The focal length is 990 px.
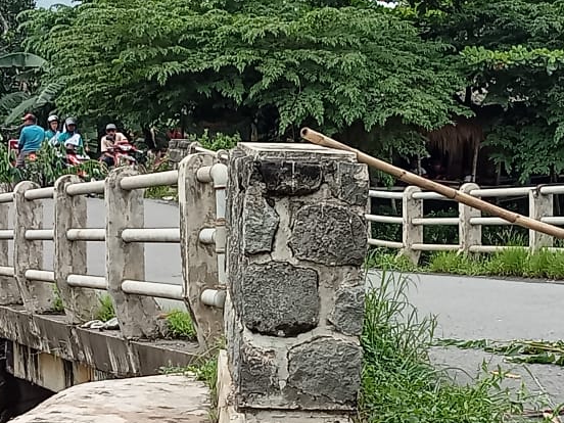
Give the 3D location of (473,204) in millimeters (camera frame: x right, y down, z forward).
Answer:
(775, -26, 3993)

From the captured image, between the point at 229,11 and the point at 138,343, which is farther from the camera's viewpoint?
the point at 229,11

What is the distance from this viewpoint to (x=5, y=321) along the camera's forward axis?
8.35 metres

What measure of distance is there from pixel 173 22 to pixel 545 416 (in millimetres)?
14561

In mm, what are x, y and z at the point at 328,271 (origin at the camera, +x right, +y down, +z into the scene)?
(144, 185, 3049)

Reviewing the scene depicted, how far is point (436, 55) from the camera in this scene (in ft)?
60.0

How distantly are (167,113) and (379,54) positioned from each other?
441 cm

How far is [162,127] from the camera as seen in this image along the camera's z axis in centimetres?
2026

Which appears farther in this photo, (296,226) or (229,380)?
(229,380)

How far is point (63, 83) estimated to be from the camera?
22.8m

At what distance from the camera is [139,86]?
18.6 m

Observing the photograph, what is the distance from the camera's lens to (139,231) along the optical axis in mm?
5816

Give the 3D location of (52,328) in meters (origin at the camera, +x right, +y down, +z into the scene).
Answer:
(-1.70, 0.87, 7.26)

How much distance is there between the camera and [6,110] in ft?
86.1

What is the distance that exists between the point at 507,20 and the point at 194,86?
588 centimetres

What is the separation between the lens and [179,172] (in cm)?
508

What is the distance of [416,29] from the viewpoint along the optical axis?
18.7 metres

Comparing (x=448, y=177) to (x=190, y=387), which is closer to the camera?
(x=190, y=387)

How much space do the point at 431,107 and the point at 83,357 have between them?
11.3 meters

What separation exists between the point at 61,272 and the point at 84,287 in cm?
27

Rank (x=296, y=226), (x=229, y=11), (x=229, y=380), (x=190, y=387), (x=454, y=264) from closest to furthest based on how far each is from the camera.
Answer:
(x=296, y=226) → (x=229, y=380) → (x=190, y=387) → (x=454, y=264) → (x=229, y=11)

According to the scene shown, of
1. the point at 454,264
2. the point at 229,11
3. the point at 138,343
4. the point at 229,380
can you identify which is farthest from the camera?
the point at 229,11

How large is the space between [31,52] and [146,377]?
23.0m
